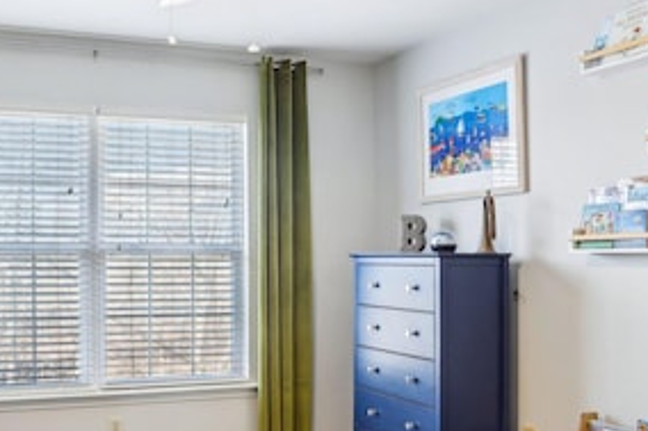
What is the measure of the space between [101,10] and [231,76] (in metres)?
0.97

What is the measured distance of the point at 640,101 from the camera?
3.14m

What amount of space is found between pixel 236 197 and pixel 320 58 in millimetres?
954

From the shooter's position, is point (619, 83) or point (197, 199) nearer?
point (619, 83)

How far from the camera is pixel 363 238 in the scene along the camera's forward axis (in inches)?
185

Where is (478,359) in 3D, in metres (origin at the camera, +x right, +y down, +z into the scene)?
(0.67, 0.65, 3.55)

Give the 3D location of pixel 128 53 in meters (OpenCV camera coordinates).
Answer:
(-1.05, -0.87, 4.12)

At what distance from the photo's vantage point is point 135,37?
160 inches

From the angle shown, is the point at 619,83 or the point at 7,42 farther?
the point at 7,42

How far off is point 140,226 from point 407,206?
59.2 inches

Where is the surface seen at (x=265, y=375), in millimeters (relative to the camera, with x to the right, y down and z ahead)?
(-327, 889, 4250)

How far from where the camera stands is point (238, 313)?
172 inches

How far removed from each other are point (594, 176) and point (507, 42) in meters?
0.84

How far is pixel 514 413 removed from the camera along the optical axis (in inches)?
144

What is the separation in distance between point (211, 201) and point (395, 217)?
3.55 ft

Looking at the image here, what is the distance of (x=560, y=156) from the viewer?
138 inches

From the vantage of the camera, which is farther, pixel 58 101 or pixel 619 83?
pixel 58 101

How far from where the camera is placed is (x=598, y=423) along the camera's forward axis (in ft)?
10.1

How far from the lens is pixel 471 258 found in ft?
11.6

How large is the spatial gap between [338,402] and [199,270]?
1.14 metres

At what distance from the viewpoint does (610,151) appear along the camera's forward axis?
3.26 metres
